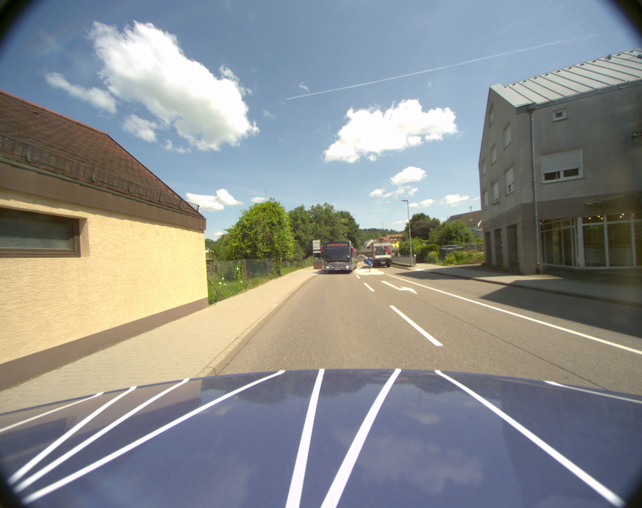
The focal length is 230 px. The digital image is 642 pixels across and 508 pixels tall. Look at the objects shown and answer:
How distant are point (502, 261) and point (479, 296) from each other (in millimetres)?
10434

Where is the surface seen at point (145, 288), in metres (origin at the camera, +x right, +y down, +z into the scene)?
(-3.53, 0.64, 4.49)

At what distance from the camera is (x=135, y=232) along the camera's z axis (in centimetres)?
435

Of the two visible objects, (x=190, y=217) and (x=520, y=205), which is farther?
(x=520, y=205)

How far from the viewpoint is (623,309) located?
5.92 m

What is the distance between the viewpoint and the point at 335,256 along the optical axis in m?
27.2

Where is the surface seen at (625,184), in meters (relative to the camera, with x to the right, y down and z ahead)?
(13.51, -3.21, 10.06)

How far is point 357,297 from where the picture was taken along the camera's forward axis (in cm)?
924

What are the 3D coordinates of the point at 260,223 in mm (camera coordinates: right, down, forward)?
(-4493, -2421, 16329)

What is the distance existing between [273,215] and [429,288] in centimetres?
1158

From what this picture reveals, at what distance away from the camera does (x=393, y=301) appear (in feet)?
26.4

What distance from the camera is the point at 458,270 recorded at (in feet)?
58.9

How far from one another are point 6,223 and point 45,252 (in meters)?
0.54

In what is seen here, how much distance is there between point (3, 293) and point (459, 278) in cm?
1665

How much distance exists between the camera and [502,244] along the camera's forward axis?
16176mm

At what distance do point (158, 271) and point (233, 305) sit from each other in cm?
281

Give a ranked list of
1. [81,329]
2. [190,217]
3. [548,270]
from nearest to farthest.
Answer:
[81,329] < [190,217] < [548,270]

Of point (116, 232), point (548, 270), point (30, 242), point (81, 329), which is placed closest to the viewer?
point (30, 242)

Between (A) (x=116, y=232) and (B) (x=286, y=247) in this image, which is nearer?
(A) (x=116, y=232)

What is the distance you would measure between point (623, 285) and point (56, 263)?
15812mm

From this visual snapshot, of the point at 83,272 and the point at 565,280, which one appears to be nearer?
the point at 83,272

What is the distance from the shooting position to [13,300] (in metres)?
2.66

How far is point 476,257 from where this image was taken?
2245 centimetres
